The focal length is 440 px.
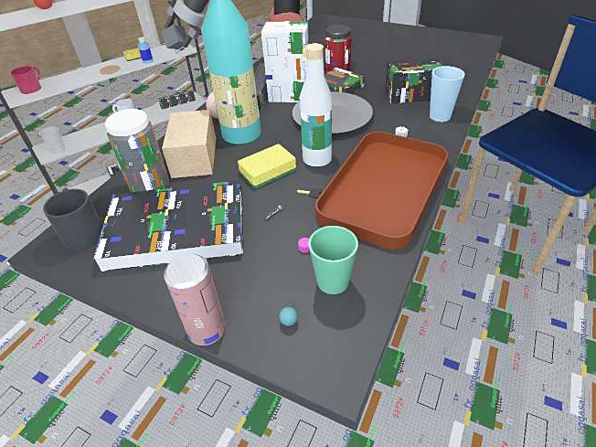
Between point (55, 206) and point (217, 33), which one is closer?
point (55, 206)

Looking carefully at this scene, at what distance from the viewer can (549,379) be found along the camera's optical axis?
4.931 ft

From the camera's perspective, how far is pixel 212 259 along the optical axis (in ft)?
2.342

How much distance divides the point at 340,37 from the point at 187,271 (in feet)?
2.610

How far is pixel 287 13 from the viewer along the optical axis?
109.9 cm

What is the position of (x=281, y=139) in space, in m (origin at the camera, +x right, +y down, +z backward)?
(-0.037, -0.184, -0.952)

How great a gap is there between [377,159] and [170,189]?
40.6 centimetres

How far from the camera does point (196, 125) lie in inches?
34.33

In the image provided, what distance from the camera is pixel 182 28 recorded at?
113.8cm

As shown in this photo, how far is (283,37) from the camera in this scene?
95.5cm

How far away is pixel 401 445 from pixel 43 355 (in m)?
1.325

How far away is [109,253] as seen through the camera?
692 mm

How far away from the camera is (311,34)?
4.494ft

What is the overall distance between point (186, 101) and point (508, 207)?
1.753m

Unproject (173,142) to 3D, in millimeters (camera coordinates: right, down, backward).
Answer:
(-238, -156, -834)

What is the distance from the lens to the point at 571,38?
1.648 meters

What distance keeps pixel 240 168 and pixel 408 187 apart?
0.321 m

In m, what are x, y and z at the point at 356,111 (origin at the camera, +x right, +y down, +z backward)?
(0.135, -0.262, -1.008)

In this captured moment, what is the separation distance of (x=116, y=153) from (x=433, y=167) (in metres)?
0.587
